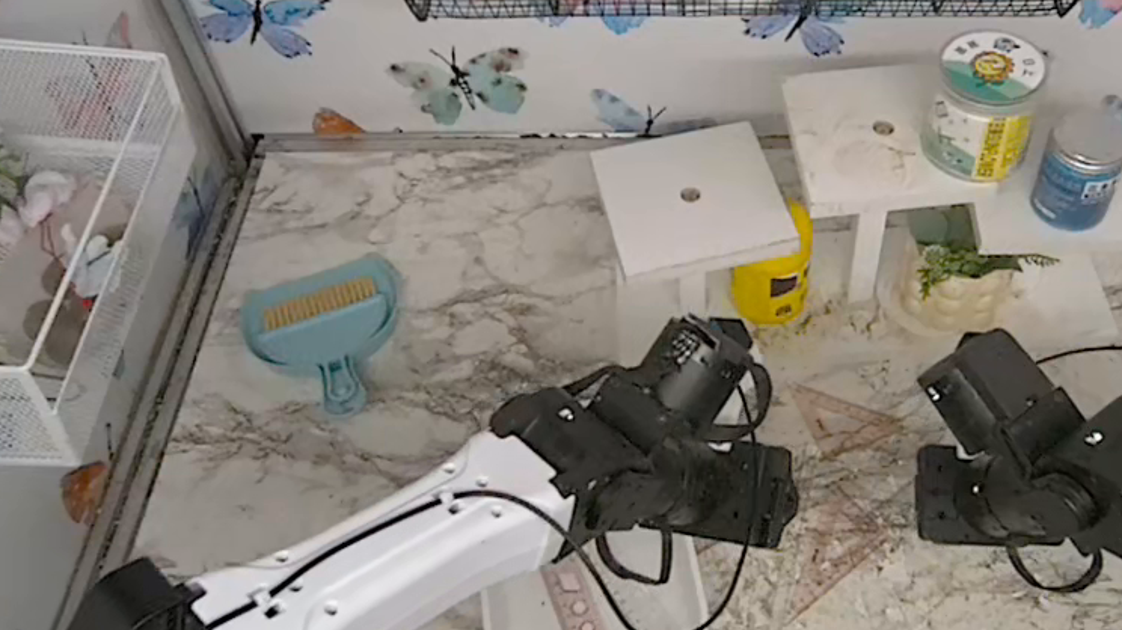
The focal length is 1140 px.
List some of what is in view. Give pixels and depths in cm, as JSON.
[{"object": "teal dustpan brush", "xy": [305, 326], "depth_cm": 107.3}, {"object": "green lid jar", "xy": [980, 121], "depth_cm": 84.1}, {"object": "blue lid jar", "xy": [1074, 181], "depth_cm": 90.4}]
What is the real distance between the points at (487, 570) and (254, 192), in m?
0.785
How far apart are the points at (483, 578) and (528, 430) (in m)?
0.081
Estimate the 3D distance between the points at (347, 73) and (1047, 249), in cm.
74.9
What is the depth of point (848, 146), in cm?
91.5
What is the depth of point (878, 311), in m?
1.076
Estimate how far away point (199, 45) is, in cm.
115.8
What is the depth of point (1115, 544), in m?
0.612
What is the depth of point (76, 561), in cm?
98.7
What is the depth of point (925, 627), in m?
0.901
